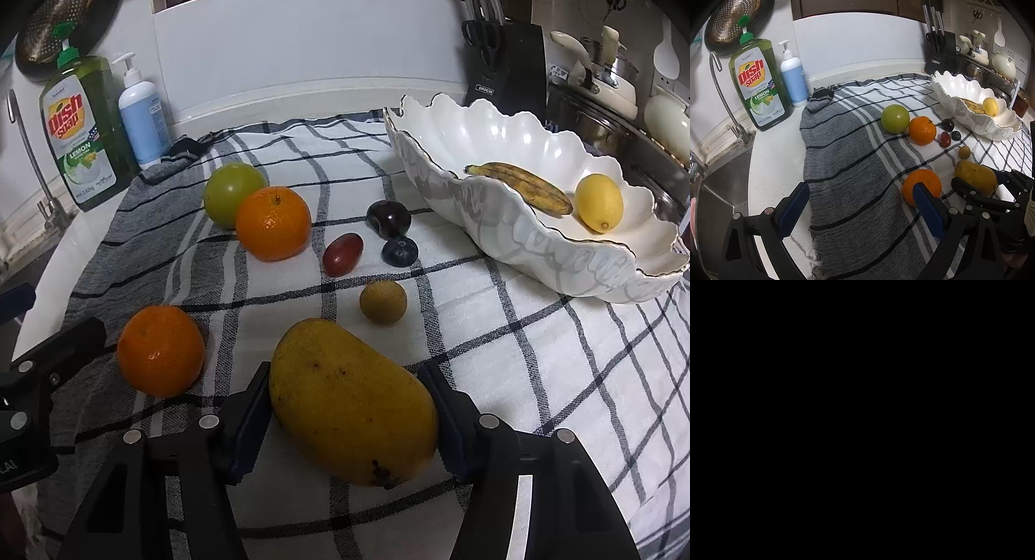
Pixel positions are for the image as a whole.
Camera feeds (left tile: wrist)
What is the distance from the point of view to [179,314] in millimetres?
115

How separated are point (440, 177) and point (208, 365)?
15.2cm

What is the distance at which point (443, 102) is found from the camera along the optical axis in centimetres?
24.5

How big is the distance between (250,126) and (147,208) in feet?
0.654

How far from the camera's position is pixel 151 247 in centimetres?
19.1

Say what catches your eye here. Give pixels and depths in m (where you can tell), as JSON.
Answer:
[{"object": "small brown longan", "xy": [383, 301], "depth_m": 0.133}, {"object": "dark plum", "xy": [389, 218], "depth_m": 0.175}, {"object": "banana", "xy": [521, 186], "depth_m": 0.199}, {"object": "blueberry", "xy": [400, 251], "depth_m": 0.163}, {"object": "lemon", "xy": [599, 202]}, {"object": "yellow mango", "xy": [351, 400], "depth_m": 0.083}]

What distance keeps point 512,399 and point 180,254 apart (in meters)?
0.229

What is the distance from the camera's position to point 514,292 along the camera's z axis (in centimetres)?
15.3

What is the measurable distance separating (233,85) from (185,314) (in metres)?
0.390

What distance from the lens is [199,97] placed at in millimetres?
322

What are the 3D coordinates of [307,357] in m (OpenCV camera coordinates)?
(-0.013, 0.028, 0.098)

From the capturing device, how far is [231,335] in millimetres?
138

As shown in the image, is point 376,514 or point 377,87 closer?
point 376,514

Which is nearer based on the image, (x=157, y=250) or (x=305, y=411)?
(x=305, y=411)

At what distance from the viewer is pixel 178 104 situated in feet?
1.034

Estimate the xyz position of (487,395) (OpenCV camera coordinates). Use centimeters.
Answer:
(6.7, 5.4, 11.3)

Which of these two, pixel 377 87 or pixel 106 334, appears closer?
pixel 106 334

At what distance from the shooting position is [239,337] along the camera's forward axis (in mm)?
137
